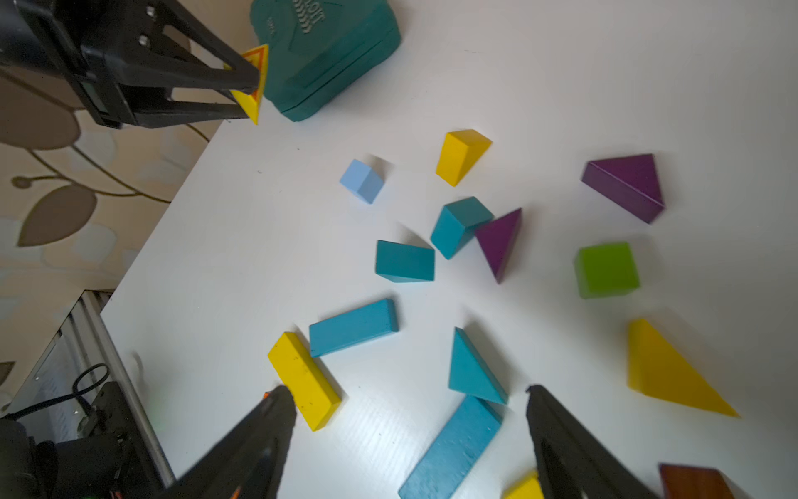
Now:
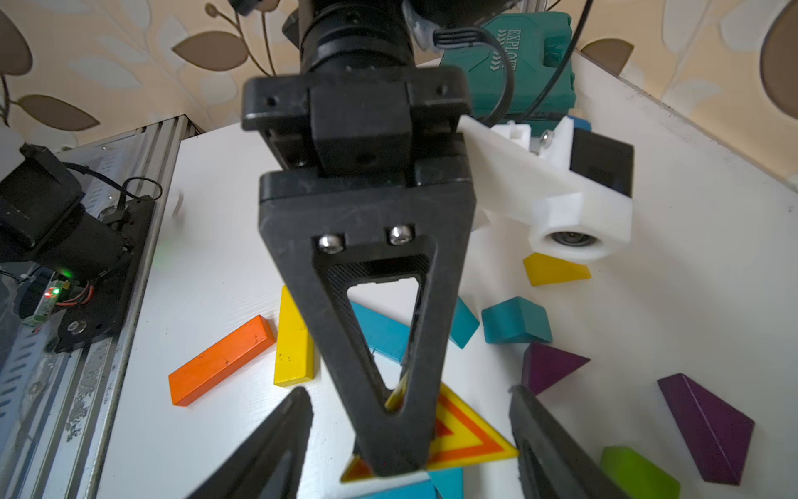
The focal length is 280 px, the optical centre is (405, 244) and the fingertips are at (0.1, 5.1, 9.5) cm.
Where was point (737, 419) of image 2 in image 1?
[640, 162]
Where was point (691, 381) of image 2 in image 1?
[598, 161]
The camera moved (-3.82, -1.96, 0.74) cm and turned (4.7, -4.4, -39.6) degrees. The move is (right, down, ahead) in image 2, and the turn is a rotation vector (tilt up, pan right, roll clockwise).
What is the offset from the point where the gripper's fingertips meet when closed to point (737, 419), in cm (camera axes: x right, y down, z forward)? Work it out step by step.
In image 1: (640, 162)
Lens distortion: small
Corrected for the turn = (640, 162) rotated by (-4.7, 4.4, 39.6) degrees = (669, 367)
Disparity in x = 669 - 737 = -68 px
Pixels from centre = 669 - 405 = 264 px
Depth = (focal length * move right - pixels from centre * move ahead) / disparity = (280 * (-3.82) - 264 * 0.74) / (-68) = (-1069.6 - 195.36) / (-68) = -1264.96 / (-68) = 18.6 cm
Right of the camera ≈ 22.1 cm
Down from the camera ≈ 11.0 cm
Offset = (right, down, depth) - fingertips = (22.1, 11.0, 18.6) - (0.1, 5.1, 9.5) = (22.0, 5.9, 9.1) cm
Between the fingers? no
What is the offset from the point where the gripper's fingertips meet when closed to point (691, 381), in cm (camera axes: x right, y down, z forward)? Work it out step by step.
In image 1: (598, 161)
Lens distortion: small, but non-square pixels can throw off triangulation
Estimated depth ≈ 19.1 cm
Right of the camera ≈ 19.6 cm
Down from the camera ≈ 8.8 cm
Offset = (right, down, depth) - fingertips = (19.6, 8.8, 19.1) - (0.1, 5.1, 9.5) = (19.5, 3.7, 9.6) cm
Between the fingers? no
